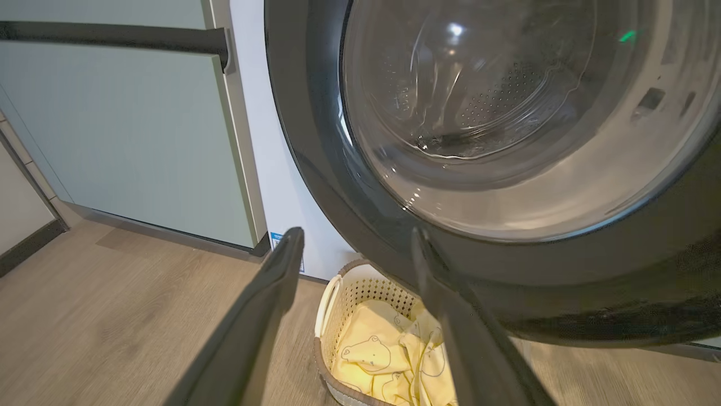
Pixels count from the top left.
Determine whether pixel (279, 356) is located at a distance greater than 1000 millimetres from the camera. Answer yes or no.
no
Tell me the distance between pixel (279, 356) and pixel (492, 26). I need it in millimetres. Digits only.
601
Given pixel (421, 133) and pixel (317, 291), return the one closer to the camera.
pixel (421, 133)
